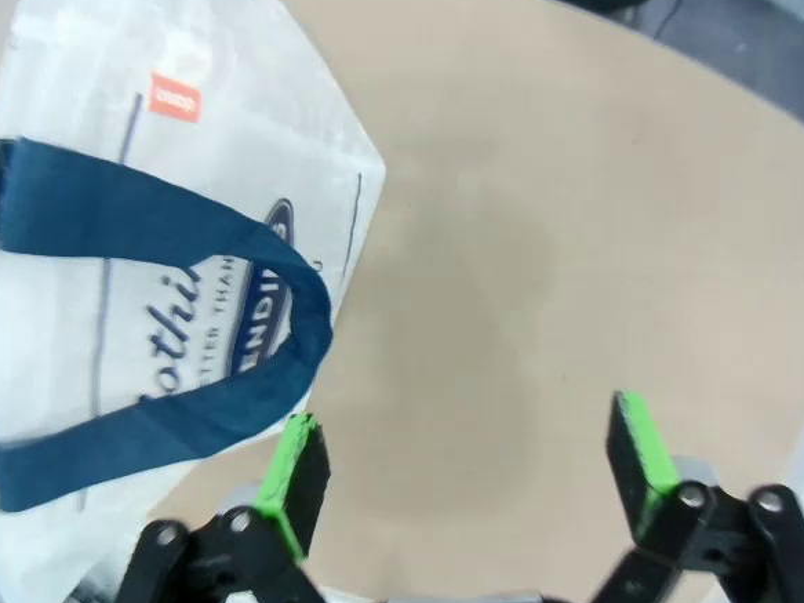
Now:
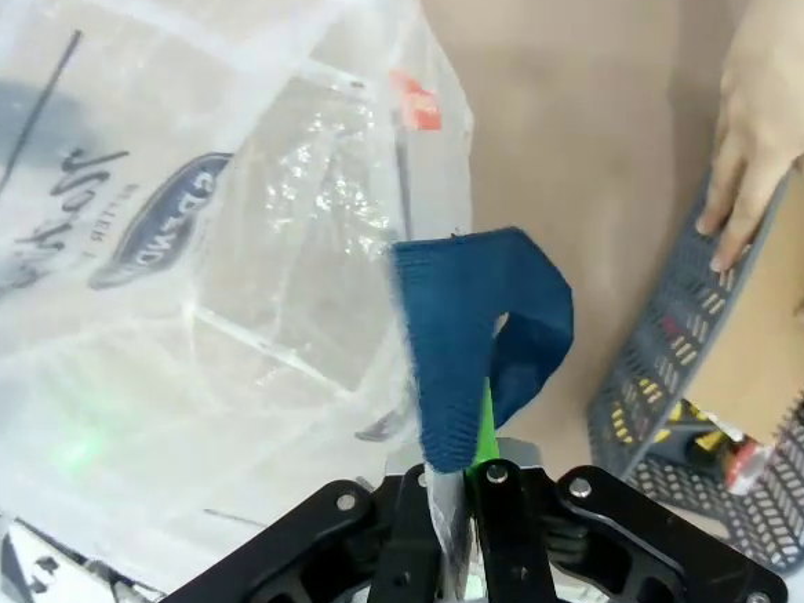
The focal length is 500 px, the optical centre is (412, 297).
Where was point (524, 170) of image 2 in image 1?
[413, 239]
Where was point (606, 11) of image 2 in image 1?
[484, 88]
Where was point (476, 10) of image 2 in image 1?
[366, 96]
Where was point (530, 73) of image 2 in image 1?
[415, 151]
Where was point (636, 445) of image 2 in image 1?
hidden
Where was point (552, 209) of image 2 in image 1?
[440, 273]
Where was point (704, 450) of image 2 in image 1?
hidden
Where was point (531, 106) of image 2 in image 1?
[417, 181]
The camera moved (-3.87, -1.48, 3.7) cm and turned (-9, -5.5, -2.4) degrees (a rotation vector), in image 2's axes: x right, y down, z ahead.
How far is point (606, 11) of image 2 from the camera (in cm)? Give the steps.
Match in image 1: (484, 88)
Lens distortion: too large to triangulate
Estimated depth: about 29.9 cm
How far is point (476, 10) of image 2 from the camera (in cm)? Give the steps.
Match in image 1: (366, 96)
Lens distortion: too large to triangulate
Estimated depth: about 31.4 cm
